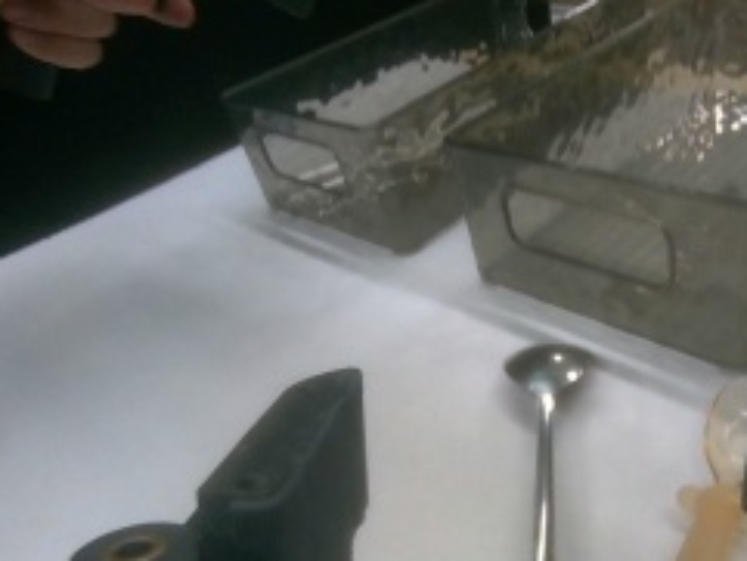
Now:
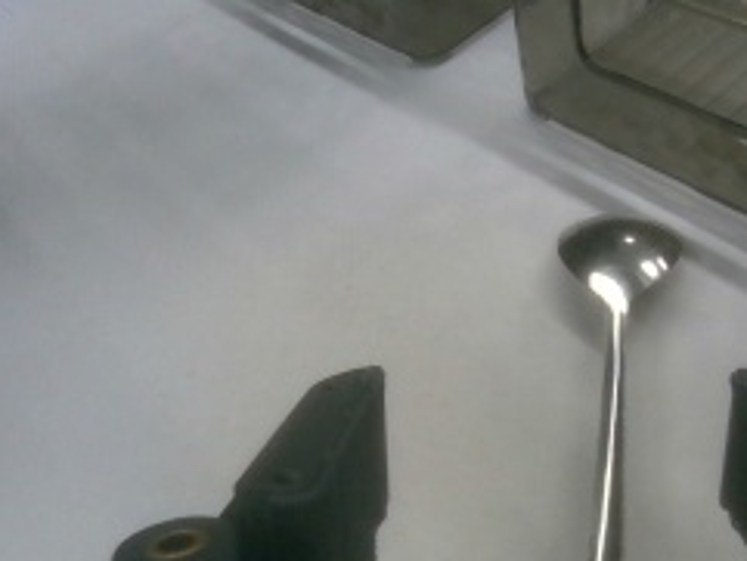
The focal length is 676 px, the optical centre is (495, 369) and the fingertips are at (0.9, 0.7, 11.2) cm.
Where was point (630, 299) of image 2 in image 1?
[554, 393]
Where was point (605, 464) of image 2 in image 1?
[541, 508]
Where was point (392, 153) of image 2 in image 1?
[379, 314]
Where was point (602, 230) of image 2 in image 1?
[537, 353]
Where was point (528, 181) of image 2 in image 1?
[482, 327]
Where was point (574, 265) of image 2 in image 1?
[517, 377]
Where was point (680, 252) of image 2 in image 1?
[593, 364]
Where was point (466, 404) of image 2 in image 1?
[438, 478]
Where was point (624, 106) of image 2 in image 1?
[549, 272]
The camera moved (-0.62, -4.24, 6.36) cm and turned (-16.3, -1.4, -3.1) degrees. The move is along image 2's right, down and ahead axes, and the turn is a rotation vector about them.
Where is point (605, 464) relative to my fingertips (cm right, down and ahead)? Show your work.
Same point in image 1: (541, 508)
Lens distortion: small
Without the rotation = (541, 508) rotated by (16.3, 1.4, 3.1) degrees = (554, 317)
Parallax in y = 317 - 464 = -147 px
Pixels from centre = 317 - 369 = -52 px
Depth = (focal length × move down - pixels from centre × move ahead) / parallax = (676 × (-4.24) - (-52) × 6.36) / (-147) = (-2866.24 - (-330.72)) / (-147) = -2535.52 / (-147) = 17.2 cm
Right of the camera = (x - centre x) × depth / focal length = (605 - 495) × 17.2 / 676 = 2.8 cm
Down from the camera = (y - centre y) × depth / focal length = (464 - 369) × 17.2 / 676 = 2.4 cm
From the fingertips = (right, down, depth) - fingertips = (2.8, 2.4, 17.2) - (0.9, 0.7, 11.2) = (1.9, 1.7, 6.0) cm
Between the fingers? no
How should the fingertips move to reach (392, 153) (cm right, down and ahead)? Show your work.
Same point in image 1: (379, 314)
Lens distortion: small
Without the rotation = (379, 314) rotated by (16.3, 1.4, 3.1) degrees = (397, 105)
Parallax in y = 105 - 153 = -48 px
Pixels from centre = 105 - 369 = -264 px
Depth = (focal length × move down - pixels from centre × move ahead) / parallax = (676 × (-4.24) - (-264) × 6.36) / (-48) = (-2866.24 - (-1679.04)) / (-48) = -1187.2 / (-48) = 24.7 cm
Right of the camera = (x - centre x) × depth / focal length = (392 - 495) × 24.7 / 676 = -3.8 cm
Down from the camera = (y - centre y) × depth / focal length = (153 - 369) × 24.7 / 676 = -7.9 cm
From the fingertips = (right, down, depth) - fingertips = (-3.8, -7.9, 24.7) - (0.9, 0.7, 11.2) = (-4.7, -8.6, 13.5) cm
Between the fingers? no
